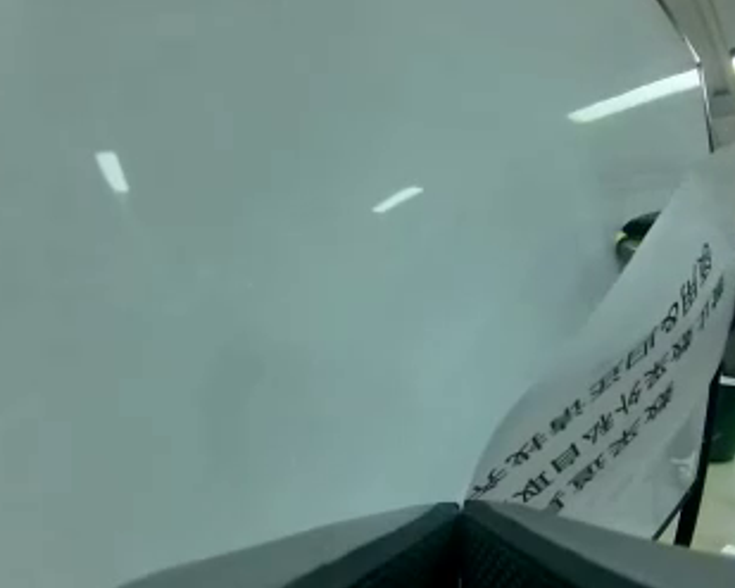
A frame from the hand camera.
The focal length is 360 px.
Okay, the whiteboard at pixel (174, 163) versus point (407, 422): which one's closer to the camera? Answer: The whiteboard at pixel (174, 163)
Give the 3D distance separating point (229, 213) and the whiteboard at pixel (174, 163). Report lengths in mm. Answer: About 27 mm
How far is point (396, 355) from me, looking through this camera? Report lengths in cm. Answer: About 17 cm
